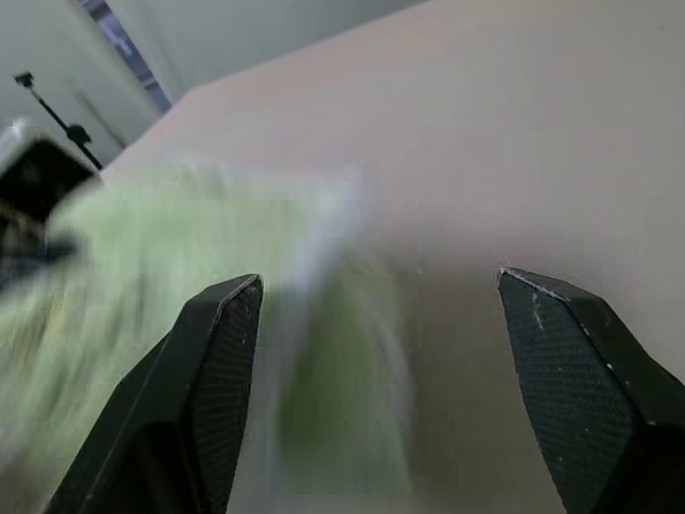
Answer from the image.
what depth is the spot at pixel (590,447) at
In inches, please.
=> ~2.7 inches.
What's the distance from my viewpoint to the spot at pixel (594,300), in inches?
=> ~3.0 inches.
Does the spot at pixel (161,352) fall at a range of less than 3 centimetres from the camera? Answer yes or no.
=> No.
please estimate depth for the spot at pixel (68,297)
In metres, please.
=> ~0.130 metres.
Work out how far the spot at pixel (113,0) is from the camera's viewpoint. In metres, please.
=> ~1.034 metres.
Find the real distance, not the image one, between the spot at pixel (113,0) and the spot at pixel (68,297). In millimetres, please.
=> ~1175 millimetres.
